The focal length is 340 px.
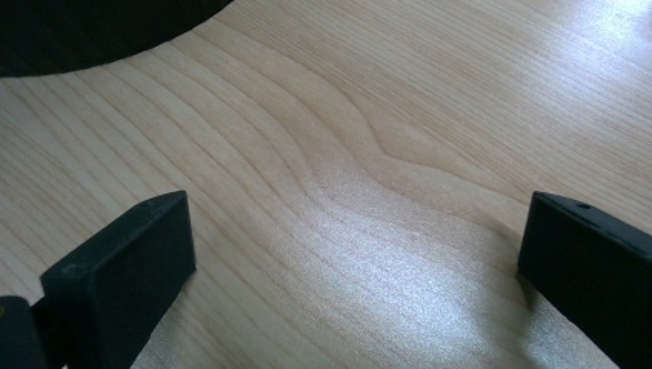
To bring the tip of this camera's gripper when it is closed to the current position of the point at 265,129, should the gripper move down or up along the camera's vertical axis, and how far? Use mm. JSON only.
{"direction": "up", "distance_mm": 26}

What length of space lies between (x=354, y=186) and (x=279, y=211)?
0.99 inches

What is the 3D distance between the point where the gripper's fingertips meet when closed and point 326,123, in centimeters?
3.0

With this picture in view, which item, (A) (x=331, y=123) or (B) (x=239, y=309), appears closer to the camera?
(B) (x=239, y=309)

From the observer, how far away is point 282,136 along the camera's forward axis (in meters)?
0.117

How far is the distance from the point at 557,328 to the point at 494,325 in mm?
17

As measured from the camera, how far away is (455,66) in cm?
13.0

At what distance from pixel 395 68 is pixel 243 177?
2.84 inches

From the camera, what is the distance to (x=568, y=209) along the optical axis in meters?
0.070

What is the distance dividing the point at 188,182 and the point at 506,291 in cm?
10.2

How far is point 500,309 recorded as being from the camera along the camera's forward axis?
9.1 centimetres

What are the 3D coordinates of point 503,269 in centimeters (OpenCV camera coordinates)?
(5.2, 2.5, 9.6)

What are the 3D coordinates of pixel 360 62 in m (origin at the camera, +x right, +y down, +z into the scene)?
(0.014, -0.048, 0.132)

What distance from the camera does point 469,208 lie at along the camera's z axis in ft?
0.344

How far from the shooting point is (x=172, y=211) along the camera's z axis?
0.246ft

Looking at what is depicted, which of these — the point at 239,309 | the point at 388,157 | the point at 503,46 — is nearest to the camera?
the point at 239,309

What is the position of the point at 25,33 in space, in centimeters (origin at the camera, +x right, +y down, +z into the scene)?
(-10.3, -5.2, 11.4)

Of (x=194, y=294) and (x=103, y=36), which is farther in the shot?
(x=103, y=36)

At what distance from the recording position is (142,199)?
107 millimetres

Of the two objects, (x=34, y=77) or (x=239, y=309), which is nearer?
(x=239, y=309)

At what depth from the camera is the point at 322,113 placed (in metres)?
0.121

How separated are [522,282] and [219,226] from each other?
0.090 meters

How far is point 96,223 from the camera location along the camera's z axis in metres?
0.104

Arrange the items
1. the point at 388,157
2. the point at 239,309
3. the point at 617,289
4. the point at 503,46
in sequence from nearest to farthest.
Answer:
the point at 617,289, the point at 239,309, the point at 388,157, the point at 503,46

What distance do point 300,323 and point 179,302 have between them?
3.5cm

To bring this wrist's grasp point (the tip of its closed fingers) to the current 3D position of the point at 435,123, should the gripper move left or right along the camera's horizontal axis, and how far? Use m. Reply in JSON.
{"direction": "right", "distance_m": 0.030}

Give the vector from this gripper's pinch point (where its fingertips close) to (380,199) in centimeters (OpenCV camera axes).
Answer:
(0.9, -0.2, -0.6)
